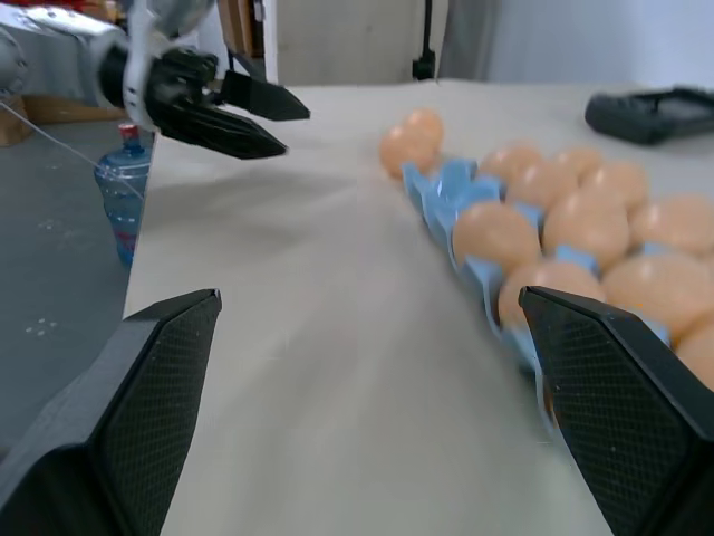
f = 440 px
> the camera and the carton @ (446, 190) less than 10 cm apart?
no
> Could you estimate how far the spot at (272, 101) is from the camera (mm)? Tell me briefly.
The distance between the lens and the spot at (272, 101) is 360 mm.
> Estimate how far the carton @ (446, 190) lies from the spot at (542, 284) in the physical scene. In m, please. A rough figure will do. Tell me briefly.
The straight-line distance between the spot at (542, 284) and the carton @ (446, 190) is 0.13 m.
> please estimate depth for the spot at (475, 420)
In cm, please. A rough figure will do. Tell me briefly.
The spot at (475, 420) sits 18 cm from the camera.
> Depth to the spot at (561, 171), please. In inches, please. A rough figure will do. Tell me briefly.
Seen from the camera, the spot at (561, 171) lies at a depth of 11 in.
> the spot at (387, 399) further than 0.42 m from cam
no
